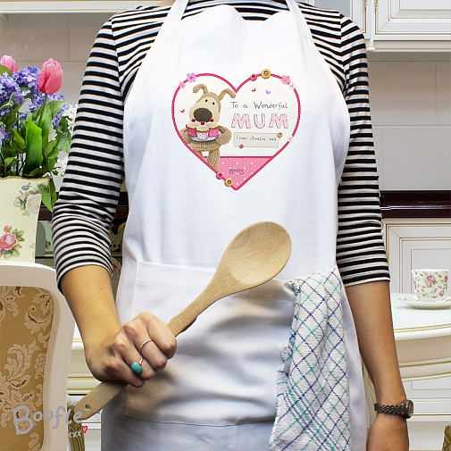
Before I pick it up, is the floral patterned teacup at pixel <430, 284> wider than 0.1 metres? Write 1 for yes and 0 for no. 0
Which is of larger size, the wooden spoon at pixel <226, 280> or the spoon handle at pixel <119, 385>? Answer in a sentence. Of the wooden spoon at pixel <226, 280> and the spoon handle at pixel <119, 385>, the one you would call bigger is the wooden spoon.
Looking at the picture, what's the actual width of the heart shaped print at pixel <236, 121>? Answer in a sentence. In reality, the heart shaped print at pixel <236, 121> is 0.18 metres wide.
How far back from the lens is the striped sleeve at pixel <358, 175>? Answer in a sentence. The striped sleeve at pixel <358, 175> lies at roughly 1.40 metres from the camera.
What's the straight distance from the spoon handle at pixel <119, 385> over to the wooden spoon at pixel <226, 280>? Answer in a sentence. Taking depth into account, the spoon handle at pixel <119, 385> and the wooden spoon at pixel <226, 280> are 0.19 metres apart.
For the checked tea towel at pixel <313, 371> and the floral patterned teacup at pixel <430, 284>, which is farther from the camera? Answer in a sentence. Measured from the camera, the farther of the checked tea towel at pixel <313, 371> and the floral patterned teacup at pixel <430, 284> is the floral patterned teacup.
